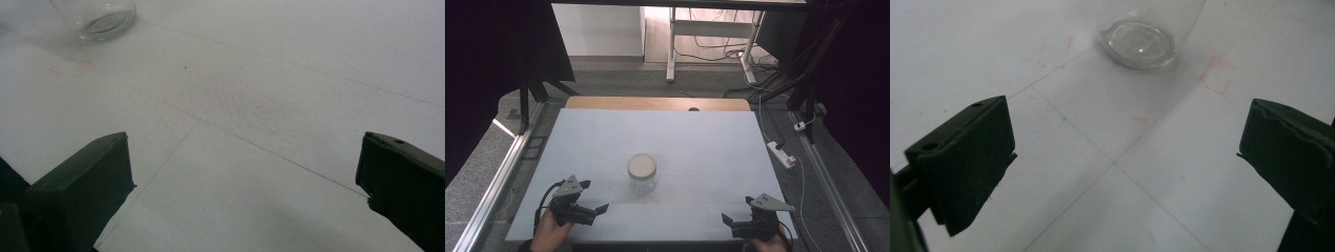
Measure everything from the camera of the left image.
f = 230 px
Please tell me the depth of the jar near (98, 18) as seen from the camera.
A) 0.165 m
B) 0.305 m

B)

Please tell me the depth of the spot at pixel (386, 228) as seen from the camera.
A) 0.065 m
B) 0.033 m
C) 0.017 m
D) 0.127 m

D)

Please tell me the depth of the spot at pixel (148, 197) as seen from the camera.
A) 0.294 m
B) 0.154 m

B)

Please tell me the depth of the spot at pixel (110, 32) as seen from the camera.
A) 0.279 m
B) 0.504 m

A)

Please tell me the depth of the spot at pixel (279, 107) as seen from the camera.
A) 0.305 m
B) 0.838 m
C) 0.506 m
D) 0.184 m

D)

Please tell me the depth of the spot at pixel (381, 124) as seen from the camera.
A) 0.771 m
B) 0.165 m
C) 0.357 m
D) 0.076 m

B)

